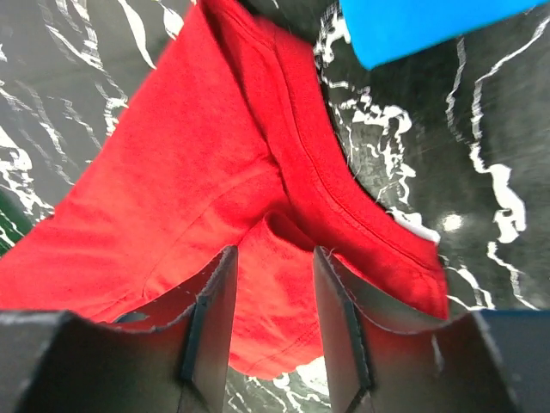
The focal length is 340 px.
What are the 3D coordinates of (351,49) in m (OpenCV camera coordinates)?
(0.038, -0.084, 0.175)

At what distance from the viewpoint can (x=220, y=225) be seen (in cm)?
26.1

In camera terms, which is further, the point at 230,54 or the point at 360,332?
the point at 230,54

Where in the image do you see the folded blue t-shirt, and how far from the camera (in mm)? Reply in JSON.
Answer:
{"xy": [430, 25], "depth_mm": 146}

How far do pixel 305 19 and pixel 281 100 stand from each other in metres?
0.044

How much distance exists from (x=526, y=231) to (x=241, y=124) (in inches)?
7.21

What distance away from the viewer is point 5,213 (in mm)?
369

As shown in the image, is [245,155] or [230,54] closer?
[230,54]

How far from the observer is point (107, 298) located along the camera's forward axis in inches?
14.46

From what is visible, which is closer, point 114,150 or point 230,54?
point 230,54

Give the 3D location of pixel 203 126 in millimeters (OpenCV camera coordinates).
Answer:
(-50, -55, 222)

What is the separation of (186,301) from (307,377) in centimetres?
30.4

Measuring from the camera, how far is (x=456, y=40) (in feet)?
0.521

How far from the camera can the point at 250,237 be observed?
0.241 m

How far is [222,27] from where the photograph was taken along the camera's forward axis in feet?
0.607

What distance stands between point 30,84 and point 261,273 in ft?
0.753

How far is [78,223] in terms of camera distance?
1.034ft

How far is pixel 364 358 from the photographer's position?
66 millimetres
